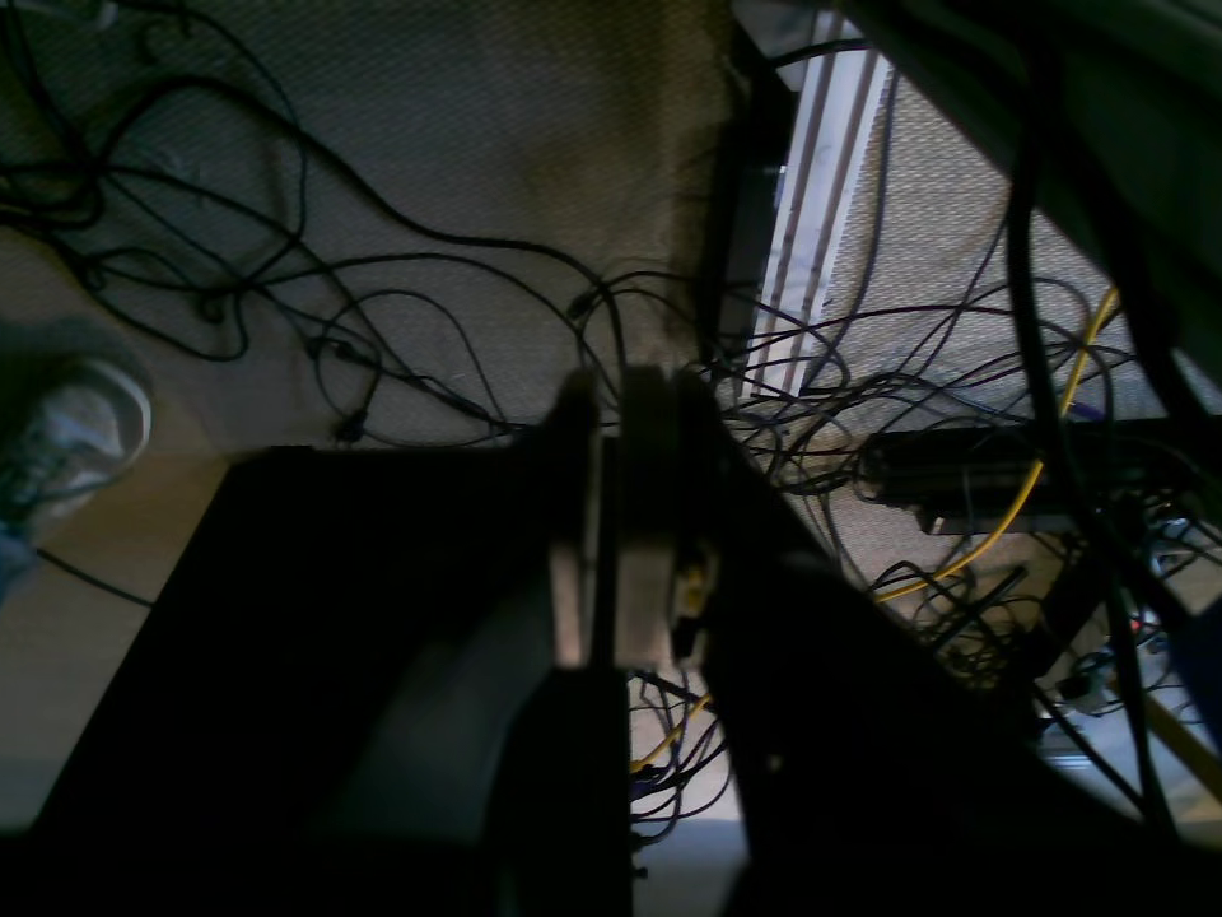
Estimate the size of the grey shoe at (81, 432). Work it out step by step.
Physical span ≈ 20.4 cm
Edge pixels: (2, 522), (131, 377)
Apparent span = √((131 − 2)² + (522 − 377)²) = 194 px
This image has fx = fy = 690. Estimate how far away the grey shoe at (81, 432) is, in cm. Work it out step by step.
Depth = focal length × physical span / apparent span = 690 × 20.4 / 194 = 72.6 cm
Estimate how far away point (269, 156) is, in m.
0.627
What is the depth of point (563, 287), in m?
0.704
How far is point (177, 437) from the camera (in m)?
0.851
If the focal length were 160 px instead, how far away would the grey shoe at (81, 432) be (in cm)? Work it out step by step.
Depth = focal length × physical span / apparent span = 160 × 20.4 / 194 = 16.8 cm
